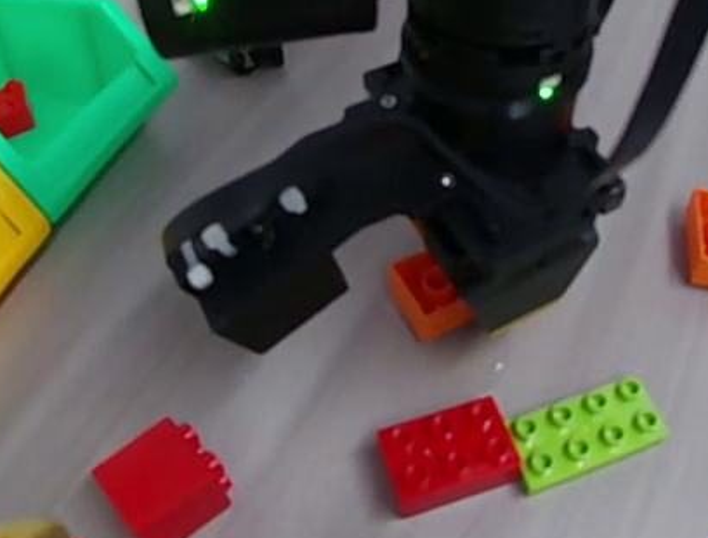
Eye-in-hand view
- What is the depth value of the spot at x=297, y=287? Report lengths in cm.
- Around 23.3 cm.
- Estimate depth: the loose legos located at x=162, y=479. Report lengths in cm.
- Around 25.0 cm.
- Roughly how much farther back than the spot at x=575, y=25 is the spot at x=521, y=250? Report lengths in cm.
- Around 3.6 cm.
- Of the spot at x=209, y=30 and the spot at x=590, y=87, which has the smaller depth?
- The spot at x=209, y=30.
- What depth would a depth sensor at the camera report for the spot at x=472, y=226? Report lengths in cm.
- Around 22.4 cm.
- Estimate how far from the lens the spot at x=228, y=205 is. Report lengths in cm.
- Around 23.1 cm.
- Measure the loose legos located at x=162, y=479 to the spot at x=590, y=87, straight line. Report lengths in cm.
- Around 33.5 cm.
